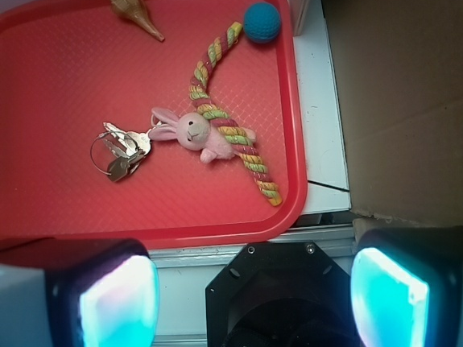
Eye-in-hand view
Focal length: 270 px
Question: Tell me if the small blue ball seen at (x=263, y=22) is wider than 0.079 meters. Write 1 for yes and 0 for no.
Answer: 0

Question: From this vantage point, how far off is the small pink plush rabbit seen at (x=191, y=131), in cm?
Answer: 25.8 centimeters

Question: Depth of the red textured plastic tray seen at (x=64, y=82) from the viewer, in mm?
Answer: 307 millimeters

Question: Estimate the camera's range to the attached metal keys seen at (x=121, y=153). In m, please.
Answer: 0.294 meters

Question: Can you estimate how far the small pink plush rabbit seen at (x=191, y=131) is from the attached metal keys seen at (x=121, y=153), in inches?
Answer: 3.7 inches

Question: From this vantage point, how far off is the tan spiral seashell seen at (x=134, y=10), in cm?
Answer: 29.9 centimeters

